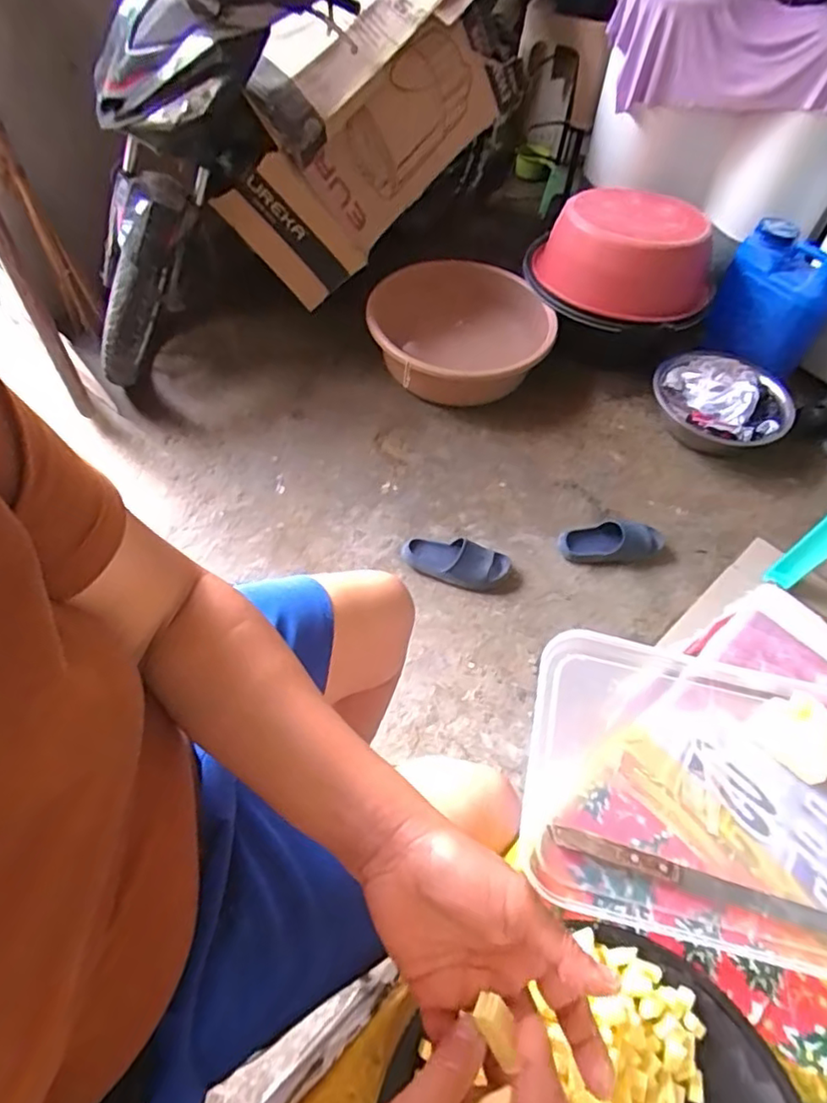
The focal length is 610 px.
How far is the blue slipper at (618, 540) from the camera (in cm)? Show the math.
Edge pixels: (559, 542), (664, 543)
Physical span across the line of sight ≈ 27.7 cm
Span in the image = √((664 - 559)² + (543 - 542)²) = 105 px
Distance from the camera = focal length × physical span / span in the image = 610 × 27.7 / 105 = 160.9 cm
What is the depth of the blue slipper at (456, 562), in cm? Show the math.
Edge pixels: (405, 543), (508, 579)
Physical span across the line of sight ≈ 27.3 cm
Span in the image = √((508 - 405)² + (579 - 543)²) = 109 px
Distance from the camera = focal length × physical span / span in the image = 610 × 27.3 / 109 = 152.8 cm
